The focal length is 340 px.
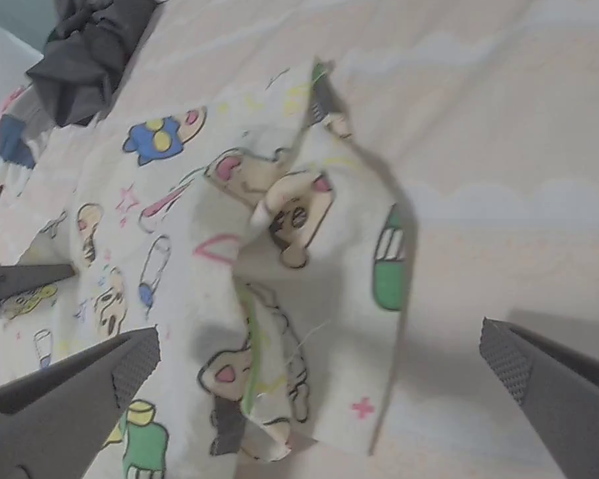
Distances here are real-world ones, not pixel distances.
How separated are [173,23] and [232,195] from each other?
40.3 centimetres

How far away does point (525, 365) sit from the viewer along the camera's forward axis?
0.074 m

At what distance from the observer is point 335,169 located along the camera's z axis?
0.451 feet

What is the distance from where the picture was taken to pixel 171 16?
0.423 m

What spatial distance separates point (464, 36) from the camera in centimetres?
13.1

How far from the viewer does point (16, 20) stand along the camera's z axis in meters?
1.552

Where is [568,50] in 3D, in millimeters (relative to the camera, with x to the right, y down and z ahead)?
(107, -68, 98)

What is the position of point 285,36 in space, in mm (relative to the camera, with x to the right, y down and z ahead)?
(-11, -147, 221)

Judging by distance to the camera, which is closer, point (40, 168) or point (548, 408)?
point (548, 408)

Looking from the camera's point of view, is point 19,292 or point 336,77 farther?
point 19,292

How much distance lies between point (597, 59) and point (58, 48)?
55.2 cm

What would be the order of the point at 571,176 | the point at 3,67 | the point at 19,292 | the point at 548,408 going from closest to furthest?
the point at 548,408, the point at 571,176, the point at 19,292, the point at 3,67

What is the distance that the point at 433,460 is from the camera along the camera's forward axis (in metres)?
0.104

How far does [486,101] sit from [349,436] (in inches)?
5.51

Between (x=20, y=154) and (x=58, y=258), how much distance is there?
55.1cm

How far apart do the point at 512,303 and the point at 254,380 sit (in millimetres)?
90

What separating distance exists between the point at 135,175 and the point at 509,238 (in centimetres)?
21.1

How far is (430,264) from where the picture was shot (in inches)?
4.82

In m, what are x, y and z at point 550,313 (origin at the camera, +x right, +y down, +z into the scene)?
(0.077, 0.027, 0.093)

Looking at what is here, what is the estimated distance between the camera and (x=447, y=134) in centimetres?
12.8

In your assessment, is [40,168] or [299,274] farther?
[40,168]

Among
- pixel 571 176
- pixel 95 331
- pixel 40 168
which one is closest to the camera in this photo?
pixel 571 176

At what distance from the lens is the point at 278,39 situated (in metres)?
0.225
